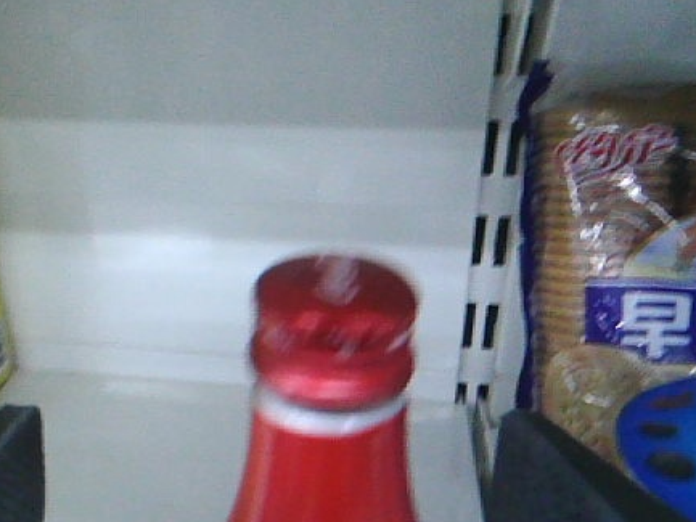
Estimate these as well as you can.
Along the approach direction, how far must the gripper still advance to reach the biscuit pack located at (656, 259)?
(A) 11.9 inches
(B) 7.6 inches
(B) 7.6 inches
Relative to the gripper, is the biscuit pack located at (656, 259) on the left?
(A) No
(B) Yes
(A) No
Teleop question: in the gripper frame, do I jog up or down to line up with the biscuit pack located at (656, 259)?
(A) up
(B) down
(B) down
